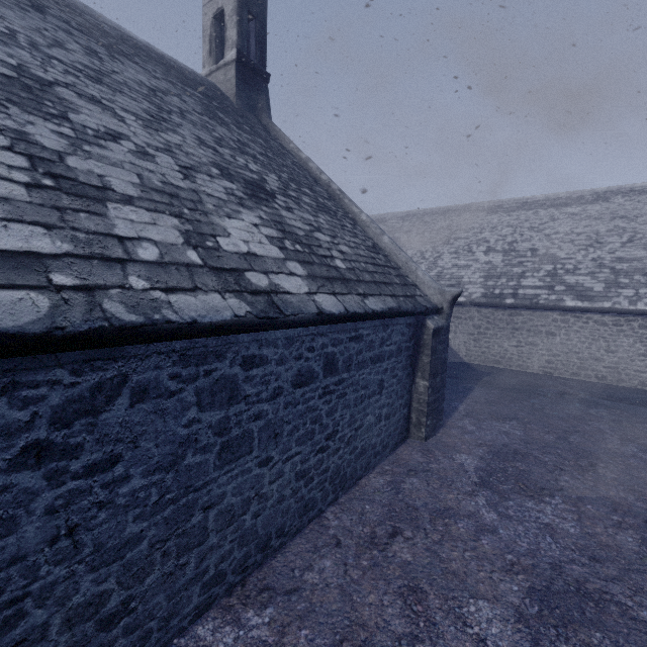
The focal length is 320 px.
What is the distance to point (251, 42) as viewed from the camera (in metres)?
9.88

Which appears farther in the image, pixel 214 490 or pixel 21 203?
pixel 214 490

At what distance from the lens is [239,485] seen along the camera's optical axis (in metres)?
3.33

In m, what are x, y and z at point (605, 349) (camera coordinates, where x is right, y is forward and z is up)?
(10.82, 12.43, -0.99)

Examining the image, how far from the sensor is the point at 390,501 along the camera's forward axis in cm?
492

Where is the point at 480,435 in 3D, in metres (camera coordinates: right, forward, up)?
(3.60, 7.41, -2.56)

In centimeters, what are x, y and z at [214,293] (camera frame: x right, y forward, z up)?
(-99, 295, 27)

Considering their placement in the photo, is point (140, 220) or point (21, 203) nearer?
point (21, 203)

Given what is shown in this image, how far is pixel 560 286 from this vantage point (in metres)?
13.7

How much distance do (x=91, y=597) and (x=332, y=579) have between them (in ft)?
7.58

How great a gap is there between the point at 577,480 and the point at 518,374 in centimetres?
853

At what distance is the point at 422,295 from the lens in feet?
23.6

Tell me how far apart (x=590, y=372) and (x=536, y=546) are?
38.1ft

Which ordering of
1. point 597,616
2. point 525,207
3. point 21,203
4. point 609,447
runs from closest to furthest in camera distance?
1. point 21,203
2. point 597,616
3. point 609,447
4. point 525,207

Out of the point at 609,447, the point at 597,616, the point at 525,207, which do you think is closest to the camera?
the point at 597,616

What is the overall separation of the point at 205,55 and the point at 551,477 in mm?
14121

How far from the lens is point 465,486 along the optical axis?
5.38 m

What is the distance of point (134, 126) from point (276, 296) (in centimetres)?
318

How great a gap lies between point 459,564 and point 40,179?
5730mm

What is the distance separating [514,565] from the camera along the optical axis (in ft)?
12.6

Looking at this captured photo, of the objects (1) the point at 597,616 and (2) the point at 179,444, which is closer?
(2) the point at 179,444

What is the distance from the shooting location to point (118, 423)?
236cm

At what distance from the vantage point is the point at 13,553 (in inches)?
77.0
